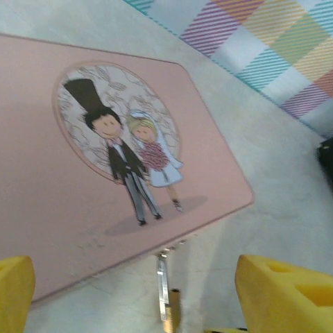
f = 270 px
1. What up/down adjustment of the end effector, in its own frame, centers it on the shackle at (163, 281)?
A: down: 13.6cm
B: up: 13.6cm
A
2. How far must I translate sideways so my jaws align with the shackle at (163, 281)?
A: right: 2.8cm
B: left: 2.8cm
A
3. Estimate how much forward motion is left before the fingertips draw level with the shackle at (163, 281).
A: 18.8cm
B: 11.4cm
B
